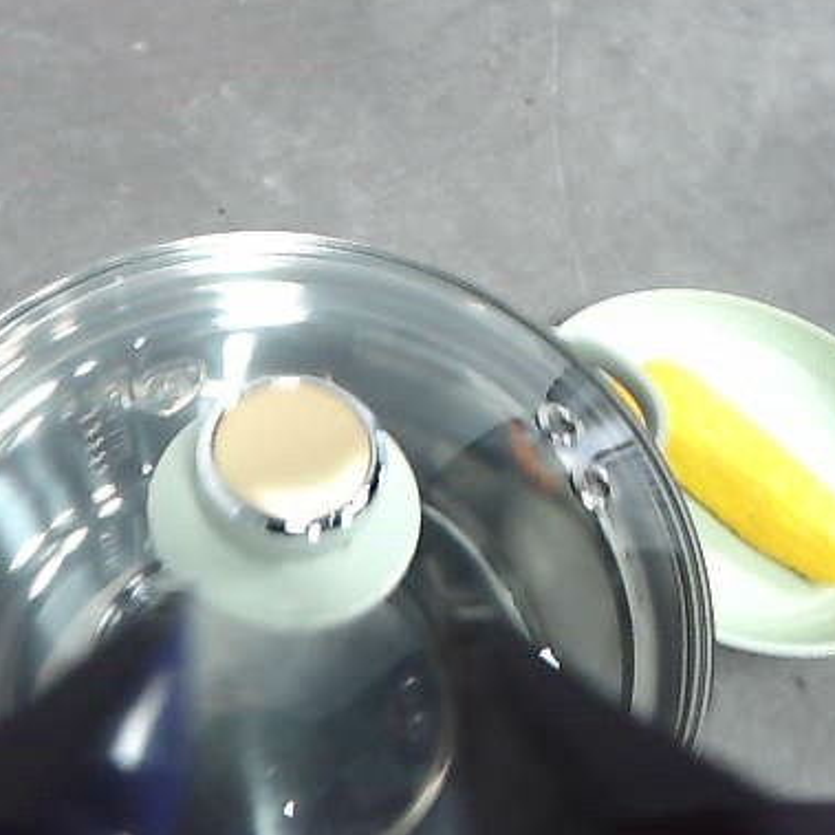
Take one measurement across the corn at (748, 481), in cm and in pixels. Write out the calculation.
Real size: about 4.2 cm
Edge pixels: (718, 517), (779, 445)
Size in the image = sqrt((779 - 718)^2 + (517 - 445)^2) = 94 px
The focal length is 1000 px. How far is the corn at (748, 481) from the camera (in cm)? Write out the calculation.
Distance = focal length * real size / size in the image = 1000 * 4.2 / 94 = 44.7 cm
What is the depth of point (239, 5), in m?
0.691
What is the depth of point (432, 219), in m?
0.578
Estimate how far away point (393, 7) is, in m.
0.703
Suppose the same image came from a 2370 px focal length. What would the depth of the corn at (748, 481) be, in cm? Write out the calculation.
Distance = focal length * real size / size in the image = 2370 * 4.2 / 94 = 105.9 cm
